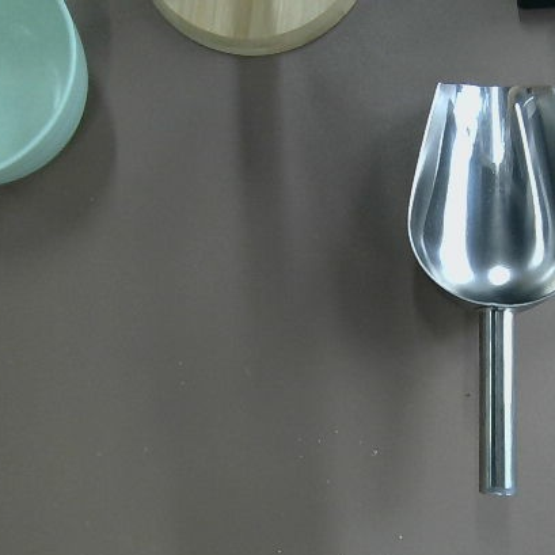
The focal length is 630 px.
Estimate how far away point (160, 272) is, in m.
0.380
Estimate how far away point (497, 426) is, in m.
0.315
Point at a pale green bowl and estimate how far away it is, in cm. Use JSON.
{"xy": [10, 54], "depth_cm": 38.1}
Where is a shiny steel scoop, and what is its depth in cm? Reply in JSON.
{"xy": [498, 206], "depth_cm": 35.5}
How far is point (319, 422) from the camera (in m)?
0.369
